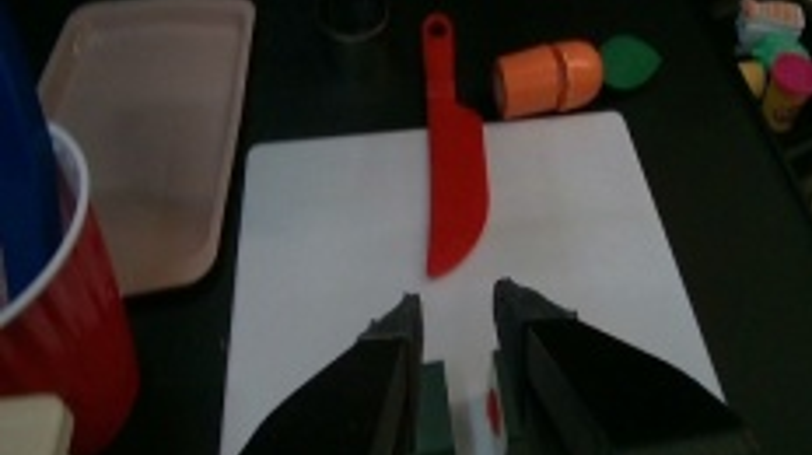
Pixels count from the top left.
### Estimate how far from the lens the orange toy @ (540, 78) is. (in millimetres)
372 millimetres

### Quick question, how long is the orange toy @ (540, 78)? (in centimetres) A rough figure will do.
8 centimetres

